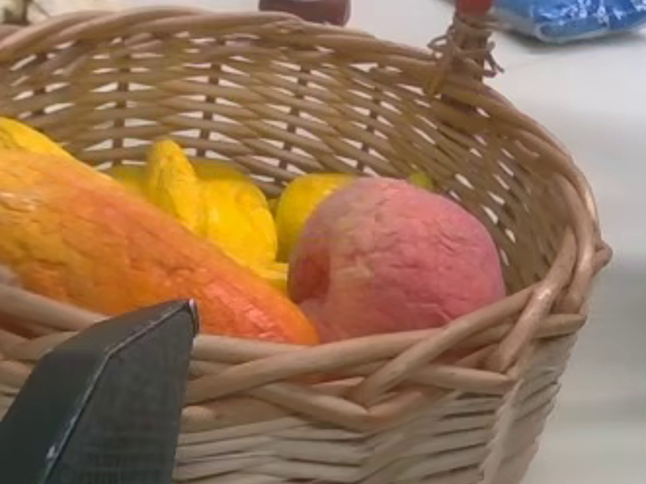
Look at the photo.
Depth of the spot at pixel x=143, y=121 minus depth of the spot at pixel x=96, y=449 (centimeters)? Tell me briefly. 22.8 centimeters behind.
Which sits in front relative to the camera, the spot at pixel x=137, y=434 or the peach at x=393, y=256? Tell me briefly. The spot at pixel x=137, y=434 is closer to the camera.
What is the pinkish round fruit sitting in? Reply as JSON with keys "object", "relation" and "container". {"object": "pinkish round fruit", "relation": "in", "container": "wicker basket"}
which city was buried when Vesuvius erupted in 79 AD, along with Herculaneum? Pompeii
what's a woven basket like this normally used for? holding or carrying things
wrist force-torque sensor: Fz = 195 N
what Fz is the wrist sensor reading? 195 N
Distance, the spot at pixel x=96, y=449 to the peach at x=393, y=256 (centimeters)? Tell me briefly. Estimated: 13.4 centimeters.
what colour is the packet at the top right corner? blue
How far away from the viewer does the spot at pixel x=330, y=471 sit (centimeters)? Tell me briefly. The depth is 15.1 centimeters.
